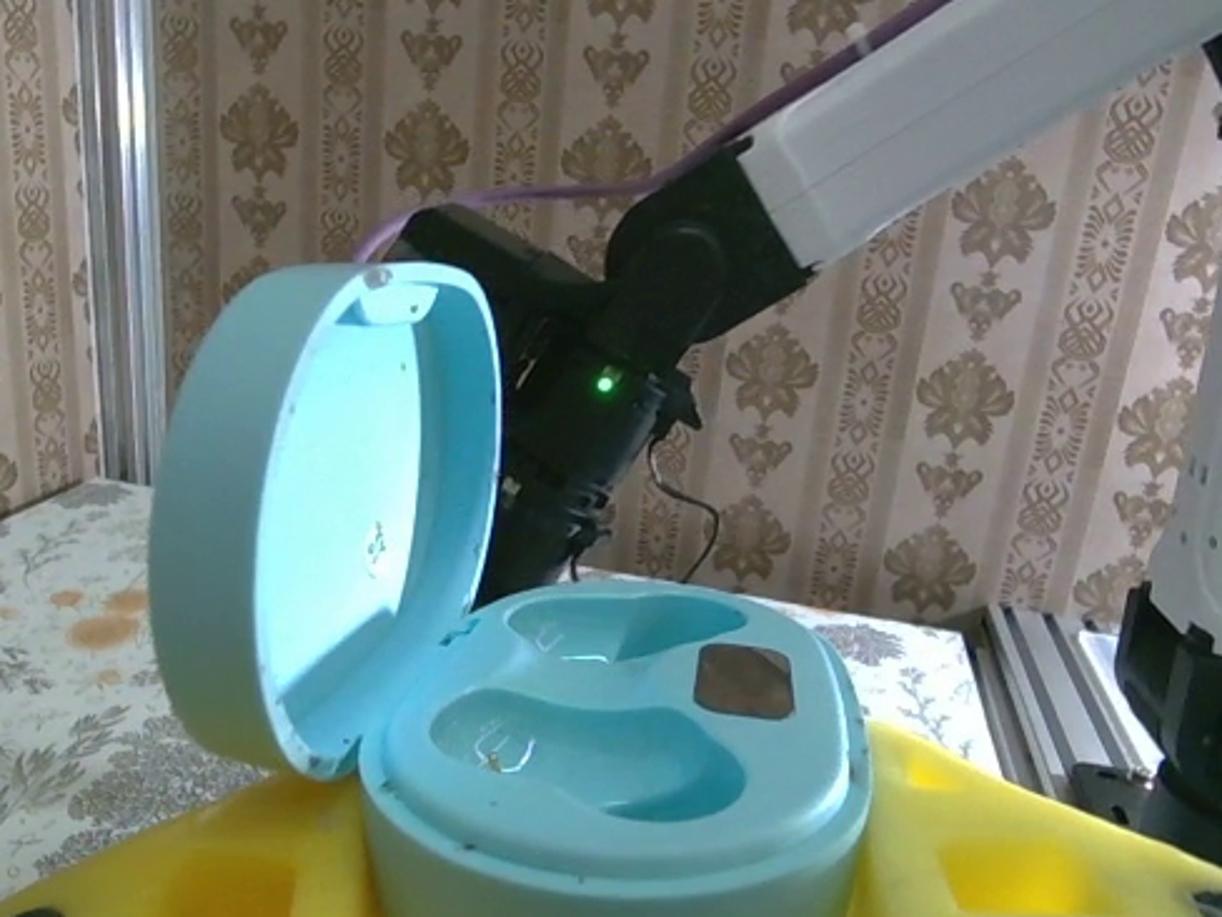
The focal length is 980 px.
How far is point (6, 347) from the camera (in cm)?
72.5
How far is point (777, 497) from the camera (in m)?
0.76
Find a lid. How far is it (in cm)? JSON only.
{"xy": [326, 477], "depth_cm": 8.5}
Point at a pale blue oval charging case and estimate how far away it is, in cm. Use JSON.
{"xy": [609, 853], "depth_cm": 6.3}
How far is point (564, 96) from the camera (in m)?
0.71
